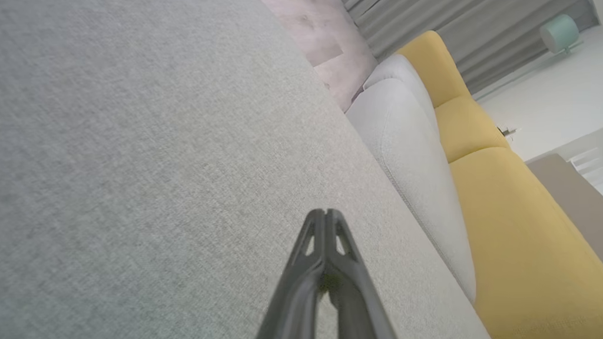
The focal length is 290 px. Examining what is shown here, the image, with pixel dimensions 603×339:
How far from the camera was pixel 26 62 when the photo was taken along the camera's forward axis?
0.136m

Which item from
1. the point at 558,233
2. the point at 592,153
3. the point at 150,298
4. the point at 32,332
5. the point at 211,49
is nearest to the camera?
the point at 32,332

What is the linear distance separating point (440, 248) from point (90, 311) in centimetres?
72.8

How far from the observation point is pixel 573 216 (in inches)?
44.34

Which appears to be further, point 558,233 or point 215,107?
point 558,233

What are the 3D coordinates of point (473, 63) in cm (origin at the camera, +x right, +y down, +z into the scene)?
(191.9, -119.5, 315.3)

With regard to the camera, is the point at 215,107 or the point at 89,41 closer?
the point at 89,41

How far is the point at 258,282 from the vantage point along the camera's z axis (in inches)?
6.41

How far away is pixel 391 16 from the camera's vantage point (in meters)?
3.230

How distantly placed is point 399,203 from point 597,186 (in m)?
1.839

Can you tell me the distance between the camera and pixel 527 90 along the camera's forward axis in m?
2.433

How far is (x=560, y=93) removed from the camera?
203.2 centimetres

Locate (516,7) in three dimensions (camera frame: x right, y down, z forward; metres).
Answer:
(2.175, -1.659, 2.824)

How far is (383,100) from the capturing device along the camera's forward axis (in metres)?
1.052

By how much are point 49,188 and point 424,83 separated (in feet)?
9.375

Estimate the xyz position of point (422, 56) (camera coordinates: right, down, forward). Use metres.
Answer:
(1.067, -0.994, 2.536)

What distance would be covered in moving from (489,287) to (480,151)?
36.94 inches

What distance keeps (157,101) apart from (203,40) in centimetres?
9.0

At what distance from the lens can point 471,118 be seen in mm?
1905

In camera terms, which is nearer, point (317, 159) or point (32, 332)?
point (32, 332)

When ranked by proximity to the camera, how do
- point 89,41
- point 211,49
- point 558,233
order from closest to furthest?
point 89,41
point 211,49
point 558,233

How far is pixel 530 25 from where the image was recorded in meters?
2.840

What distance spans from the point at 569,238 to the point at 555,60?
2741mm
